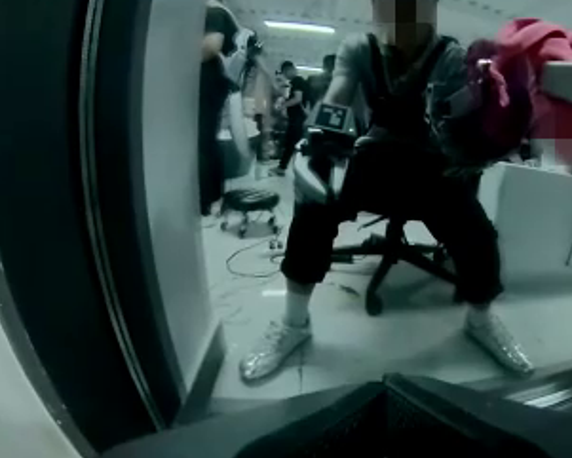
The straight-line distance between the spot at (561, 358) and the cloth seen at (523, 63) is 912 millimetres.
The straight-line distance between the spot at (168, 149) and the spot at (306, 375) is 580 millimetres.
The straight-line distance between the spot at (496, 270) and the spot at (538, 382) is 387 millimetres.
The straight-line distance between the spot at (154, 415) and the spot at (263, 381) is 369 millimetres.
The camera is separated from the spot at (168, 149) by 445 millimetres.
